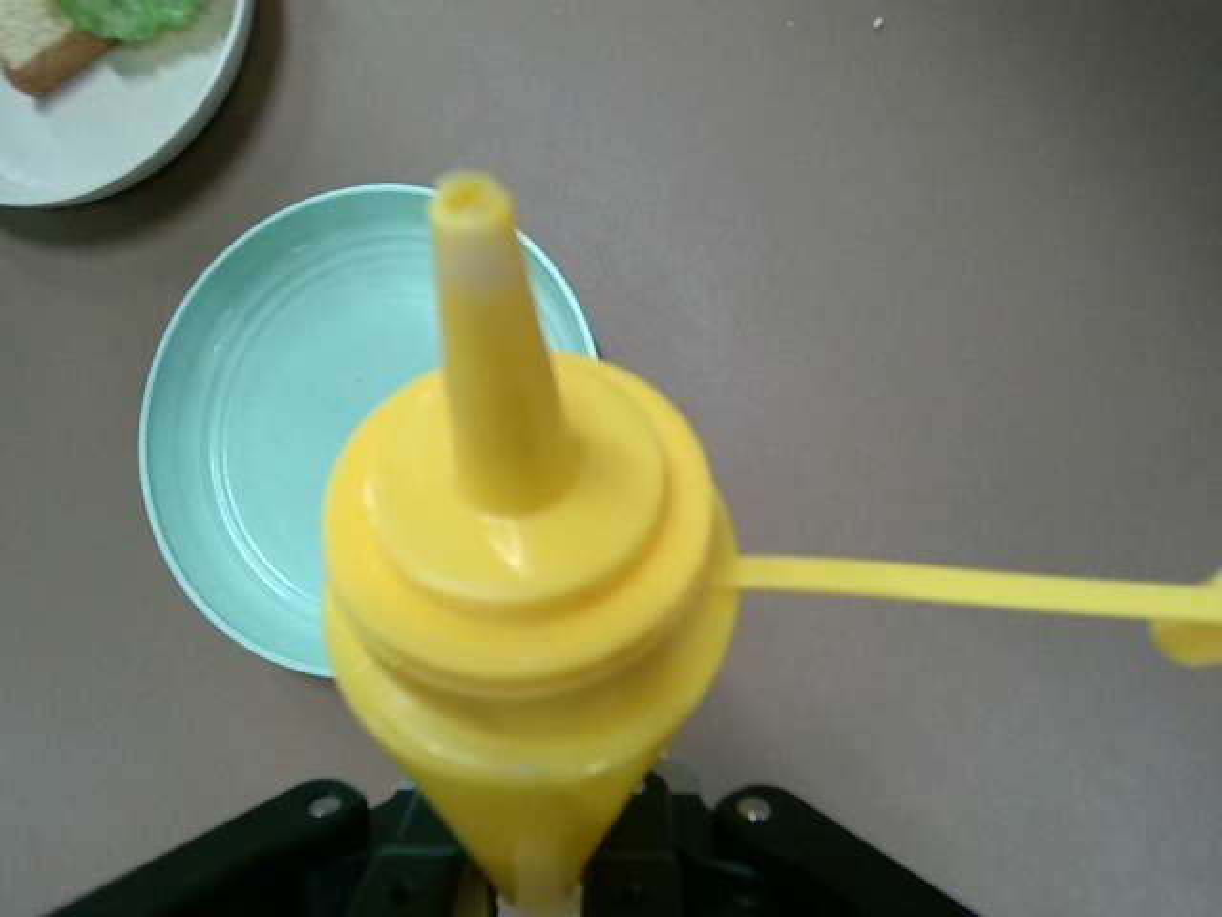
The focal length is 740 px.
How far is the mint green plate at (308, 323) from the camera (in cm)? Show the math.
Real size ≈ 18.5 cm
Edge pixels: (206, 616), (356, 187)
Size in the image = √((356 − 206)² + (616 − 187)²) = 454 px
Depth = focal length × real size ÷ size in the image = 740 × 18.5 ÷ 454 = 30.2 cm
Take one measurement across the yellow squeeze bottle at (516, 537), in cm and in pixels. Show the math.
Real size ≈ 4.4 cm
Edge pixels: (337, 679), (676, 412)
Size in the image = √((676 − 337)² + (679 − 412)²) = 432 px
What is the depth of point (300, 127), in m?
0.34
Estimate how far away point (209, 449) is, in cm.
32.0
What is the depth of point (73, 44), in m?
0.35
